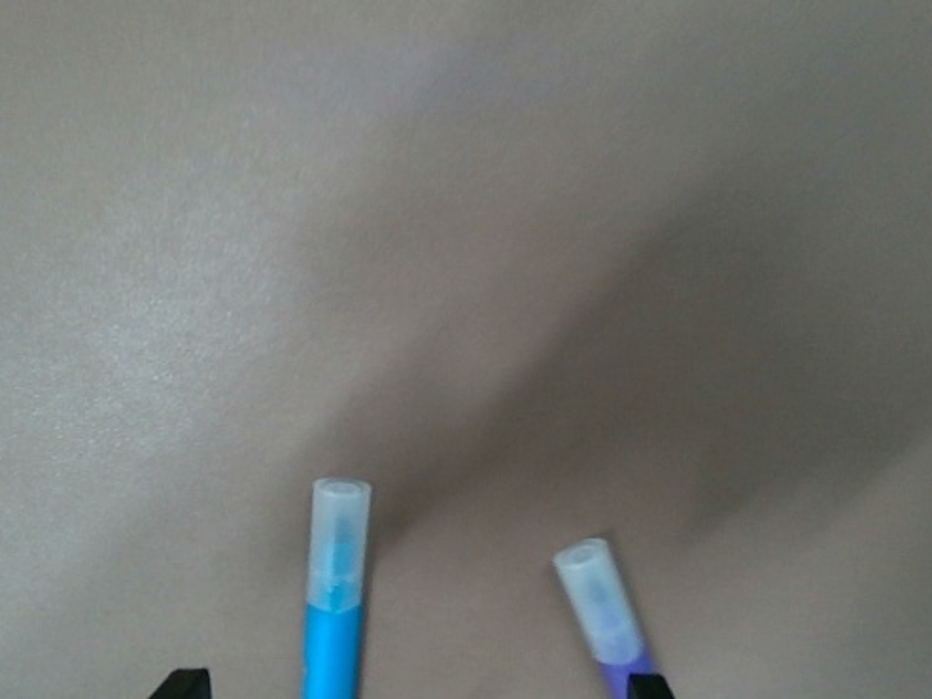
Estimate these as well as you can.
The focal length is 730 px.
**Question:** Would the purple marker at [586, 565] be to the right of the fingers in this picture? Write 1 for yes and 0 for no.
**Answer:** 1

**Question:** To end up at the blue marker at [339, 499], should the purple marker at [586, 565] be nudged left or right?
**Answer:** Left

